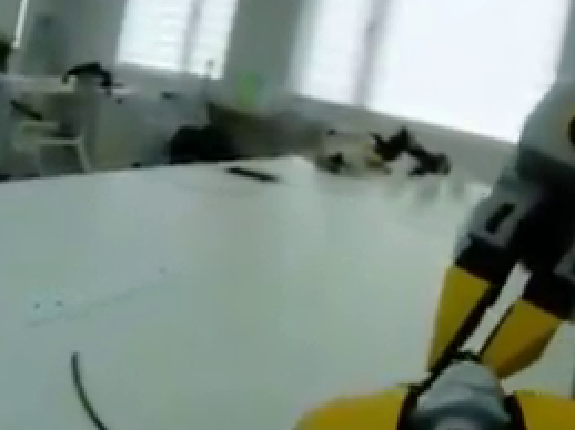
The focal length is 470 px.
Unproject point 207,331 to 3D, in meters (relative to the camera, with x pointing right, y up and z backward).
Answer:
(-0.111, -0.148, -0.598)

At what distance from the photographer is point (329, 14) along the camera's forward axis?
2754 mm

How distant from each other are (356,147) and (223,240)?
94.5 cm

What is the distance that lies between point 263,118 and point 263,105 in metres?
0.30

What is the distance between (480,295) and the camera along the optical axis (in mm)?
188

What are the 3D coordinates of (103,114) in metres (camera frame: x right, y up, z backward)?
(-1.285, 0.622, -2.963)

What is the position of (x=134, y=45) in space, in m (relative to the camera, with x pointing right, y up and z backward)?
(-1.474, 1.429, -3.909)

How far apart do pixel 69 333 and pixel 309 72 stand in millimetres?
2614

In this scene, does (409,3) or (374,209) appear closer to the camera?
(374,209)

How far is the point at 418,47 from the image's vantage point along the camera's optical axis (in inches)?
96.67

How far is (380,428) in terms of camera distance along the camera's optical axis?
0.287ft

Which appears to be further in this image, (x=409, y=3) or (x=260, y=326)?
(x=409, y=3)

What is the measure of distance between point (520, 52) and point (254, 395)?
229.8cm

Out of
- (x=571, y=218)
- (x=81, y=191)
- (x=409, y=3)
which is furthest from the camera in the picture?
(x=409, y=3)

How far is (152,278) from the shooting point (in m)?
0.72

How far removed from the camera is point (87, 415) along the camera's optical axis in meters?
0.41

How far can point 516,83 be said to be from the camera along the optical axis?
7.105 ft

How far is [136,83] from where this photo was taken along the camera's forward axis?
3.93 meters

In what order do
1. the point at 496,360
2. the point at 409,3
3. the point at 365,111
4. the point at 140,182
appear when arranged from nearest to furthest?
the point at 496,360
the point at 140,182
the point at 409,3
the point at 365,111

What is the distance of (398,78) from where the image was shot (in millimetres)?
2557

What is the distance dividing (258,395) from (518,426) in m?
0.44

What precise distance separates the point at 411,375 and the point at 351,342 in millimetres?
99

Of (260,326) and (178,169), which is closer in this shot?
(260,326)
